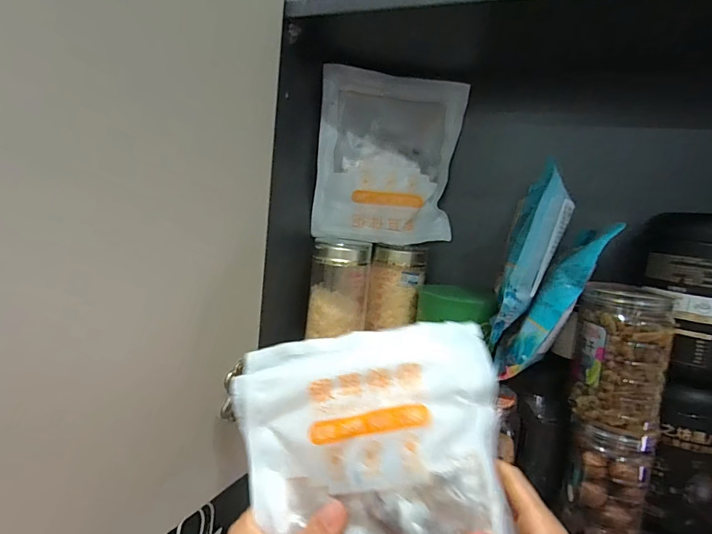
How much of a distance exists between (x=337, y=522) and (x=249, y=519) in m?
0.06

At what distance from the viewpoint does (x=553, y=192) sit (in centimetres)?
39.1

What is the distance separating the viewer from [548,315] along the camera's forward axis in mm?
399

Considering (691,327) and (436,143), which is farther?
(436,143)

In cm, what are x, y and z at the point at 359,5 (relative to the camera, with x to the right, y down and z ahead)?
(0.4, -24.1, 39.2)

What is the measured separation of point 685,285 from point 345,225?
13.83 inches

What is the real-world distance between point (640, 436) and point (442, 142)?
0.38 meters

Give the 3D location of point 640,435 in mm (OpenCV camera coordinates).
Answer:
(246, 145, 367)

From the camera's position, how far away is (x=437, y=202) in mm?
547

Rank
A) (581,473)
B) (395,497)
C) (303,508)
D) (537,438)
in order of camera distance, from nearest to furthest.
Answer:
1. (395,497)
2. (303,508)
3. (581,473)
4. (537,438)

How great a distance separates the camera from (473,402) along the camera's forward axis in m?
0.29

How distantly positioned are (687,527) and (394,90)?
0.56 m

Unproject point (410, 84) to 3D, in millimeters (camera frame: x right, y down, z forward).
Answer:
(69, -230, 535)

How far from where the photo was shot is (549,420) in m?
0.43

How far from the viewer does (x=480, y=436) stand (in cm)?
27.7

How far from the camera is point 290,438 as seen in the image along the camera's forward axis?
0.31 m

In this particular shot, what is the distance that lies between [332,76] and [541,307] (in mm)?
355

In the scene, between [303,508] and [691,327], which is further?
[691,327]

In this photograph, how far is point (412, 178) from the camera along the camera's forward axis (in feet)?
1.71

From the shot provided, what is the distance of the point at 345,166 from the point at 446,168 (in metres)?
0.13

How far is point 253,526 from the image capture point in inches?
11.45

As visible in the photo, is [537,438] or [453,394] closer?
[453,394]

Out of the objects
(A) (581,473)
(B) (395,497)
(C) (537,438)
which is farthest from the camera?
(C) (537,438)
